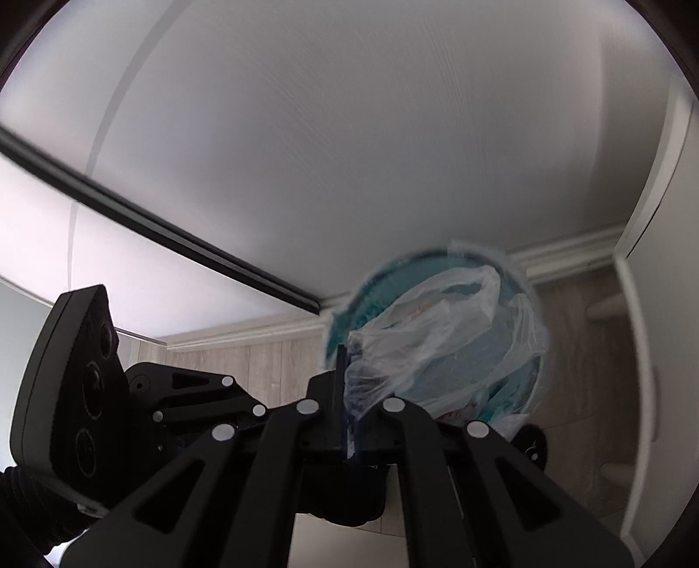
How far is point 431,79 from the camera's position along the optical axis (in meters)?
0.167

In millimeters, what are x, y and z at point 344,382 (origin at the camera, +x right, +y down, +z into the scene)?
(-2, 33, 98)

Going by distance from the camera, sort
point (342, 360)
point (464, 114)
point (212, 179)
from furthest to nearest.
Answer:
point (212, 179) → point (464, 114) → point (342, 360)

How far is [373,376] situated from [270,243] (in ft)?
1.146

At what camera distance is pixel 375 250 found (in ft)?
1.456

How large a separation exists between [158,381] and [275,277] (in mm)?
394

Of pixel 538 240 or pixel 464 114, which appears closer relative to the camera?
pixel 464 114

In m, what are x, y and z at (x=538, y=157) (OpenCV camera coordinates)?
(0.226, -0.164, 0.232)

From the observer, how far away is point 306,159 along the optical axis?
258 millimetres

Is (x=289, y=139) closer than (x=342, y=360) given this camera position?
No

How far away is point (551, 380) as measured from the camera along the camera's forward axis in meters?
0.425

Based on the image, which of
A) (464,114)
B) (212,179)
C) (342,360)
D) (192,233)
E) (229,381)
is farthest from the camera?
(192,233)

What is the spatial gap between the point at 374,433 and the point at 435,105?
0.257 meters

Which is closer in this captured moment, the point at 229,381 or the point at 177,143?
the point at 229,381

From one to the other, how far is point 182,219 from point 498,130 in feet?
1.378

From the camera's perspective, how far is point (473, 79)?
0.522 feet

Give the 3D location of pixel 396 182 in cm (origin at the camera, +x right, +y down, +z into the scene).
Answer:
(5.6, -13.3, 29.9)

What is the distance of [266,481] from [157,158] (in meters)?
0.326

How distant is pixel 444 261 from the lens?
329mm

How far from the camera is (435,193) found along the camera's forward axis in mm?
315

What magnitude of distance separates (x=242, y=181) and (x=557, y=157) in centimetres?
38.8

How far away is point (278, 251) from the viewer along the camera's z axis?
0.433m

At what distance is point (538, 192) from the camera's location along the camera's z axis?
288mm
